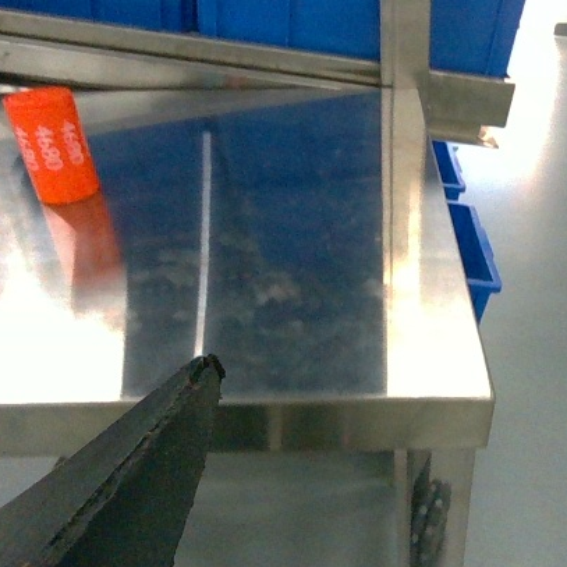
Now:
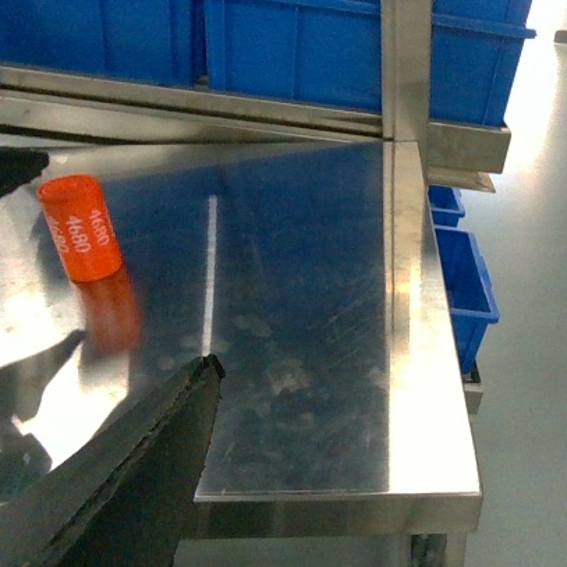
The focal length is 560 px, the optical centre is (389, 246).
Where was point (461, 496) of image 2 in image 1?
[471, 401]
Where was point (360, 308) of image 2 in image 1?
[355, 227]
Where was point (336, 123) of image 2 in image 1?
[332, 71]
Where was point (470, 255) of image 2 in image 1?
[471, 226]
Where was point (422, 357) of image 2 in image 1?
[424, 270]
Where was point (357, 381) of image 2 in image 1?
[351, 291]
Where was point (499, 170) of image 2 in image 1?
[501, 125]
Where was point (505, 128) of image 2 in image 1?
[508, 80]
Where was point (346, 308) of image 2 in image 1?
[340, 227]
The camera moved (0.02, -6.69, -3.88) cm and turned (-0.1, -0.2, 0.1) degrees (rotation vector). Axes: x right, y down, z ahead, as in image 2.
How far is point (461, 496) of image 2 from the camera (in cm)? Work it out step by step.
In image 1: (471, 401)
Lens distortion: small
Corrected for the turn = (471, 401) rotated by (0.1, 0.2, -0.1) degrees = (473, 400)
Parallax in y = 400 - 496 = -96 px
Pixels from centre = 400 - 246 = 154 px
Depth = (focal length × move down - pixels from centre × move ahead) / parallax = (560 × (-6.69) - 154 × (-3.88)) / (-96) = (-3746.4 - (-597.52)) / (-96) = -3148.88 / (-96) = 32.8 cm
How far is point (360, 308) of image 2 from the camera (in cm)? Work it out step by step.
In image 1: (355, 227)
Lens distortion: small
Corrected for the turn = (355, 227) rotated by (0.1, 0.2, -0.1) degrees = (357, 226)
Parallax in y = 226 - 308 = -82 px
Pixels from centre = 226 - 246 = -20 px
Depth = (focal length × move down - pixels from centre × move ahead) / parallax = (560 × (-6.69) - (-20) × (-3.88)) / (-82) = (-3746.4 - 77.6) / (-82) = -3824 / (-82) = 46.6 cm
